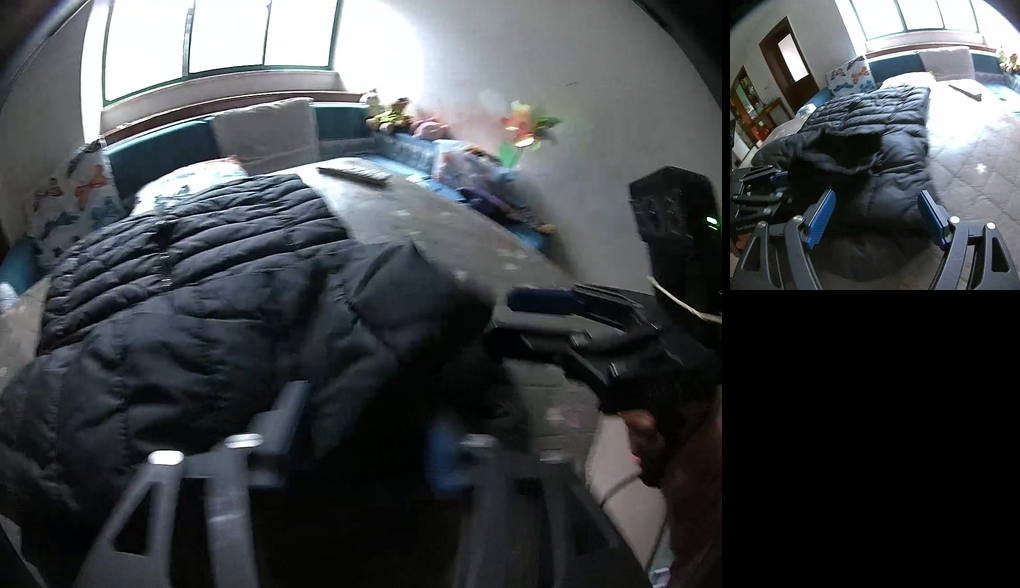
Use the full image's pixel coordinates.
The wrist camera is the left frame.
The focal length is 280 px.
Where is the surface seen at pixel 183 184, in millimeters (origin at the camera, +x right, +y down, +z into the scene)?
(-744, -530, 886)

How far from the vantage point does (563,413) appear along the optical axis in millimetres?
148

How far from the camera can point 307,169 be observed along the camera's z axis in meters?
0.41

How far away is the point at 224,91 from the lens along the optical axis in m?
1.40

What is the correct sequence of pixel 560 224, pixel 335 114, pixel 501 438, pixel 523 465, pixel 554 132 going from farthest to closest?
pixel 335 114 → pixel 560 224 → pixel 554 132 → pixel 501 438 → pixel 523 465

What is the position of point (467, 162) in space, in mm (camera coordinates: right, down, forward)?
(553, -796, 1265)

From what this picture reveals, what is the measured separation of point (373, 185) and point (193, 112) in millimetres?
1686

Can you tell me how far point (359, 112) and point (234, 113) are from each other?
2.909 ft

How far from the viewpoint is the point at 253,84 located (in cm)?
150.9

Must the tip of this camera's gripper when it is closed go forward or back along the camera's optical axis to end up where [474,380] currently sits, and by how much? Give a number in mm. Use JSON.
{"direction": "forward", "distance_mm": 33}

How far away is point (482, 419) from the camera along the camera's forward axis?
146mm

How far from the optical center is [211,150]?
1.14 meters

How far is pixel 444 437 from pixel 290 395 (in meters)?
0.06

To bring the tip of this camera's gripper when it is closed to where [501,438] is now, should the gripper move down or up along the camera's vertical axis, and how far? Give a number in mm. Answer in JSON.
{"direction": "down", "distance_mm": 39}

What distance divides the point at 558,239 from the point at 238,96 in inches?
83.84

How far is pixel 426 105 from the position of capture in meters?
1.53

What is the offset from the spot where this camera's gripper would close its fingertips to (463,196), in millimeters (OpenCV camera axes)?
(481, -595, 1075)

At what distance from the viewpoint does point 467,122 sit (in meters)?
1.38

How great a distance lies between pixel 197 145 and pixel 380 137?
4.177ft

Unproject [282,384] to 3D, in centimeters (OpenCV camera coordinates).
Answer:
(-4.2, 3.7, 13.6)

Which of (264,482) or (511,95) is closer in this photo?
(264,482)

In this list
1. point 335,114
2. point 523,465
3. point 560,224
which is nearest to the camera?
point 523,465

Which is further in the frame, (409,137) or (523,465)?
(409,137)

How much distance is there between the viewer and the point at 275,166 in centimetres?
133.2

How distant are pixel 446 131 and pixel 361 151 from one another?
1.989 ft

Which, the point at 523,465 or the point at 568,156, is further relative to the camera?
the point at 568,156

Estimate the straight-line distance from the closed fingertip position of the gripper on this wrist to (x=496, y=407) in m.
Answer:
0.09
